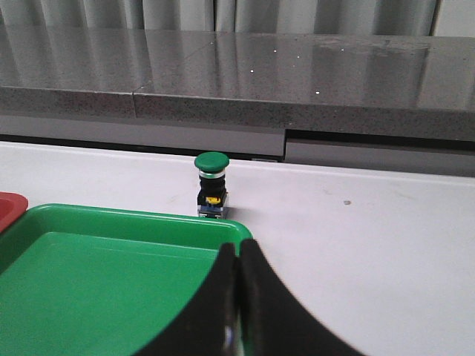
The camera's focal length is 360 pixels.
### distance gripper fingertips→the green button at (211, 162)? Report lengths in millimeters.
~279 mm.

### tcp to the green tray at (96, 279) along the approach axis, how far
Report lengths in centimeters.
~19 cm.

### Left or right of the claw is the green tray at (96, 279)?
Left.

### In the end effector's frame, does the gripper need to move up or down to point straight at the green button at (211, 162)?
Down.

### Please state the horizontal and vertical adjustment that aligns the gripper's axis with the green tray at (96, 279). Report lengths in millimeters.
Left by 134 mm and down by 148 mm.

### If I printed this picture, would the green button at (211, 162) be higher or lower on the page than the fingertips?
Higher.

